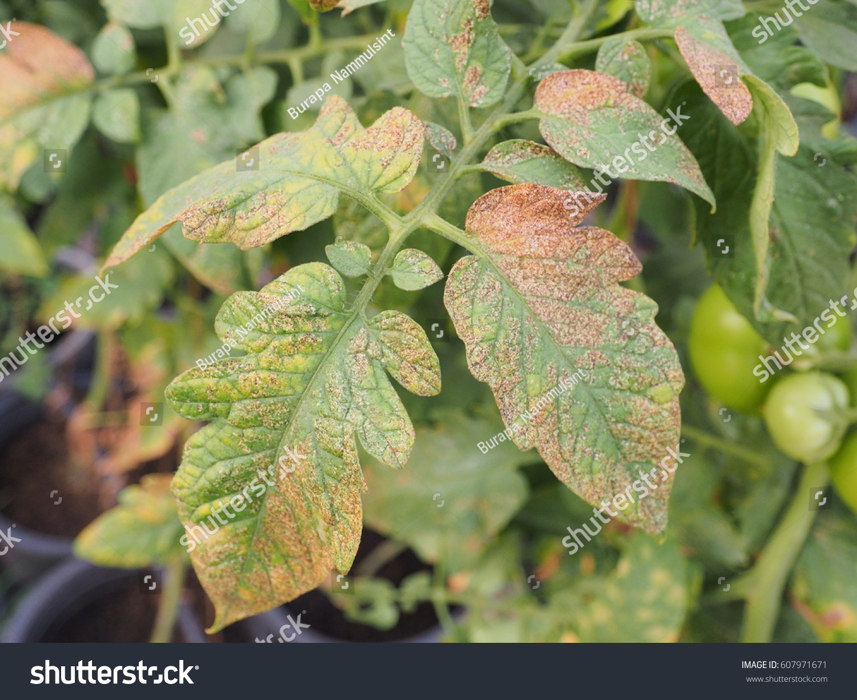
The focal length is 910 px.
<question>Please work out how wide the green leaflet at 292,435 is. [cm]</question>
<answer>The green leaflet at 292,435 measures 5.4cm across.</answer>
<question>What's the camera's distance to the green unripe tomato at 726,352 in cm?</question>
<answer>In this image, the depth of the green unripe tomato at 726,352 is roughly 28.8cm.</answer>
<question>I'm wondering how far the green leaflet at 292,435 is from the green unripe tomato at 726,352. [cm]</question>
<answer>The distance from the green unripe tomato at 726,352 to the green leaflet at 292,435 is 15.4cm.</answer>
